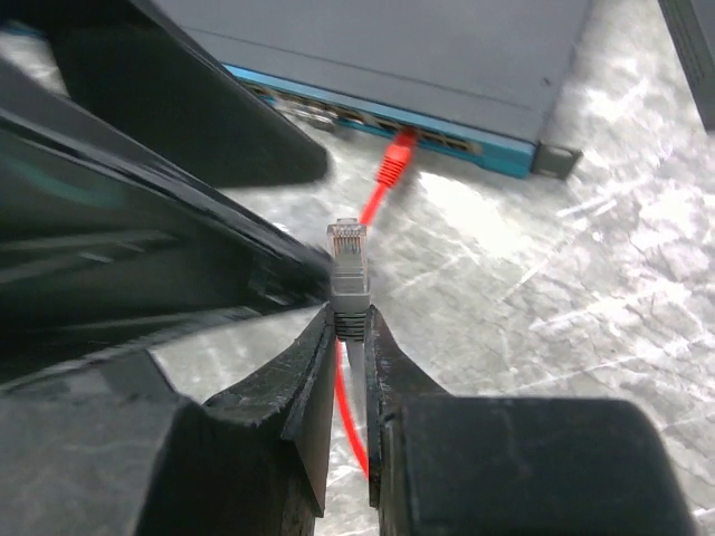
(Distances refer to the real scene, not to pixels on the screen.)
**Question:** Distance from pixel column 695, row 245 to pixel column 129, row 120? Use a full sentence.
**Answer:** Pixel column 695, row 245 lies at a distance from pixel column 129, row 120 of about 25.7 centimetres.

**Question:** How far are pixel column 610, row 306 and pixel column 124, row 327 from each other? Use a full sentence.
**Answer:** As the crow flies, pixel column 610, row 306 to pixel column 124, row 327 is 22.4 centimetres.

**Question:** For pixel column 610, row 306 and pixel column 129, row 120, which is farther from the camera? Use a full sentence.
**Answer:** Ranking pixel column 610, row 306 and pixel column 129, row 120 by depth, the farther comes out as pixel column 610, row 306.

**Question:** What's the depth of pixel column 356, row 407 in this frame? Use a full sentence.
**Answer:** Measured from the camera, pixel column 356, row 407 is 25.6 centimetres away.

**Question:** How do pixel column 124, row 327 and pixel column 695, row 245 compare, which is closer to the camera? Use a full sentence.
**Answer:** In this photo, of pixel column 124, row 327 and pixel column 695, row 245, the one closer to the camera is pixel column 124, row 327.

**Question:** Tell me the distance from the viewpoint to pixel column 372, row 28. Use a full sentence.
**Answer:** The distance from the camera to pixel column 372, row 28 is 23.4 centimetres.

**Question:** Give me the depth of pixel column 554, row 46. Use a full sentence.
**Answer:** From the viewpoint of this photo, pixel column 554, row 46 is 20.8 centimetres away.

